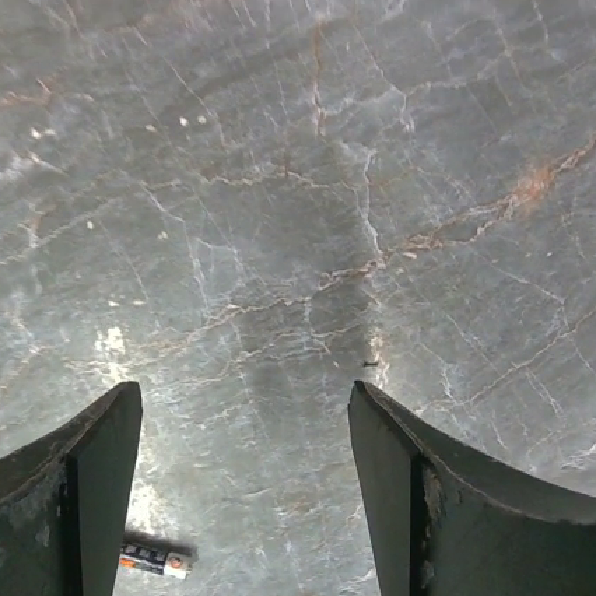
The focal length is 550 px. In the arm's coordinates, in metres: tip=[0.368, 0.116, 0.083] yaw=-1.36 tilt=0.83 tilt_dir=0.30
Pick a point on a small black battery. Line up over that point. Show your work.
Small black battery: pixel (164, 563)
Going straight down, the gripper lands at: (261, 365)
Offset right in the picture ≈ -0.040 m
Offset up in the picture ≈ -0.081 m
Picture right, in the arm's axes = (cos(yaw), sin(yaw)) = (cos(-1.36), sin(-1.36)) = (0.209, -0.978)
Picture up, in the arm's axes = (-sin(yaw), cos(yaw)) = (0.978, 0.209)
Move = offset right × picture right + offset up × picture up = -0.040 × (0.209, -0.978) + (-0.081) × (0.978, 0.209) = (-0.088, 0.022) m
Target = tip + move = (0.368, 0.116) + (-0.088, 0.022) = (0.280, 0.138) m
Length of the move = √((-0.088)² + 0.022²) = 0.091 m
Lined up to begin with (within 0.02 m)? 0.091 ≥ 0.02, so no
